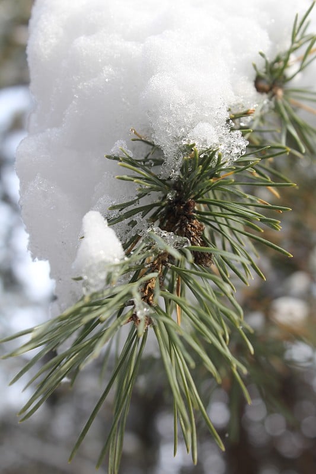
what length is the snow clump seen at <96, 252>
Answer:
0.024 meters
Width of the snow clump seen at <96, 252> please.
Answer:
0.014 meters
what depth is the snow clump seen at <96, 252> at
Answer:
0.186 meters
